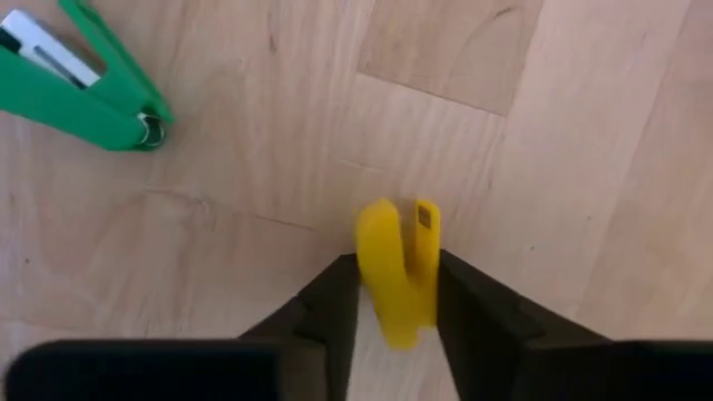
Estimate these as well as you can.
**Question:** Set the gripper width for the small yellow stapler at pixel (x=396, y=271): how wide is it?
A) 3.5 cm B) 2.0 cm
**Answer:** B

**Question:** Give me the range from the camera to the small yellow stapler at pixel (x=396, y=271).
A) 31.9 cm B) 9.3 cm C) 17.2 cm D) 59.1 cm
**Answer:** B

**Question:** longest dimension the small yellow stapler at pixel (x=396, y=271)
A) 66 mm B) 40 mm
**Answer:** B

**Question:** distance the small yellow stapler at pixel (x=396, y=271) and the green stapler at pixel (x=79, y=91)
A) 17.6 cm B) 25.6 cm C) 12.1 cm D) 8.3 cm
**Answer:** D

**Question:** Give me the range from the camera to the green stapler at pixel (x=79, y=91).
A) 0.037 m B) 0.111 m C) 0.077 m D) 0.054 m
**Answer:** C

